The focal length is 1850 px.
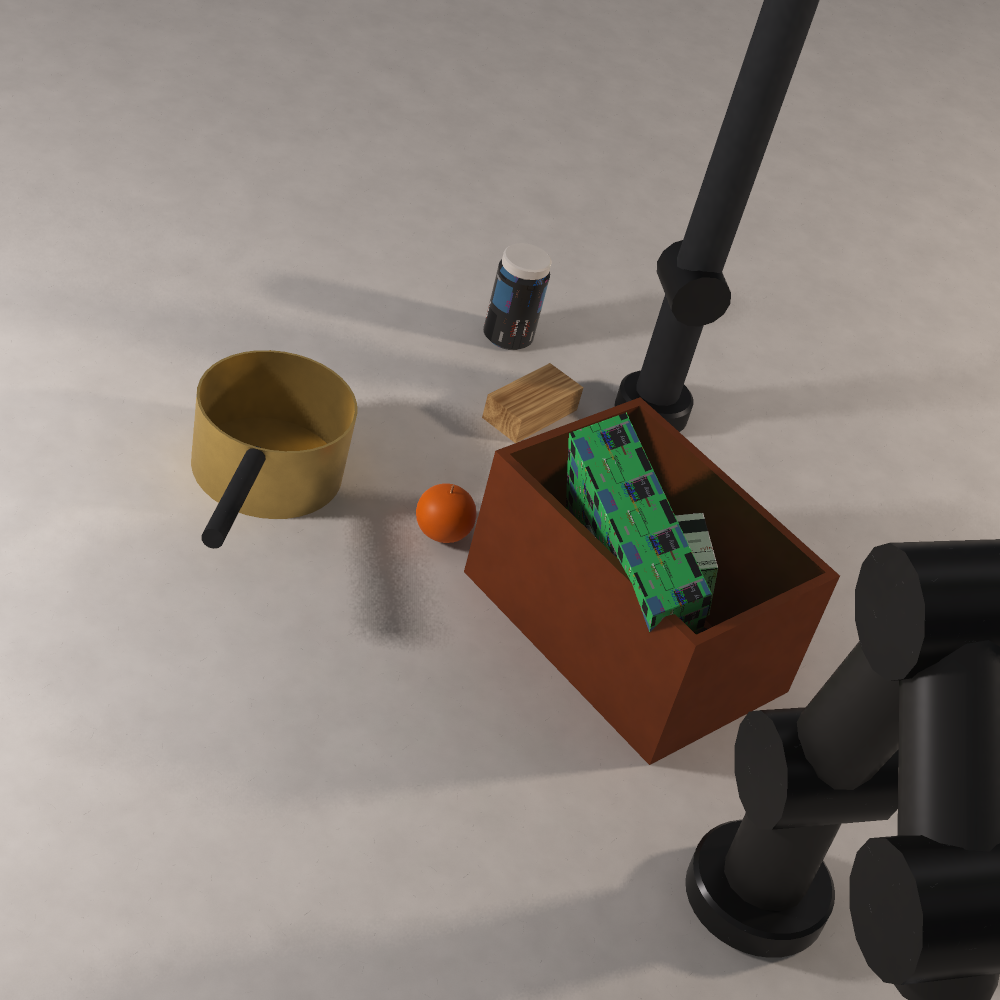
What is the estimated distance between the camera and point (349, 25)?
279.6cm

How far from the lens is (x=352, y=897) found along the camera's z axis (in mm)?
1620

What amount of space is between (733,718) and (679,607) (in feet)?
0.695

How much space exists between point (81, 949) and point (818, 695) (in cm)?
64.1

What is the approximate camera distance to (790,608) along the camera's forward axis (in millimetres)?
1780

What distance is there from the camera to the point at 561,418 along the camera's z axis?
2.184m

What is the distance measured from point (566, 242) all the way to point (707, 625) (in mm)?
707

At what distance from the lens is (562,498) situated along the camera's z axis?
196.9 cm

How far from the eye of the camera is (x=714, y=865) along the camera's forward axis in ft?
5.519

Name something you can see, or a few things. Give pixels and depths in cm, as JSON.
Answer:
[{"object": "pot", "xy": [269, 419], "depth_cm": 207.0}, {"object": "block", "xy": [532, 402], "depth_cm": 213.8}]

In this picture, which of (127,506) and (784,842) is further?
(127,506)

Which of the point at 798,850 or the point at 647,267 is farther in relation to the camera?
the point at 647,267

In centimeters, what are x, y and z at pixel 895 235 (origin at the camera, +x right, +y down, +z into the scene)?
(56.7, -37.9, 265.6)

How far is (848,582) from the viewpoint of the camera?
206.7 cm

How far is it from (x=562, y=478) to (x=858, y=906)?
71.5 cm

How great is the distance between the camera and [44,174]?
2.345 m

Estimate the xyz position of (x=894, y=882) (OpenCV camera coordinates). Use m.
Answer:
(0.273, 0.264, 1.280)

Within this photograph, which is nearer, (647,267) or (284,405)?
(284,405)
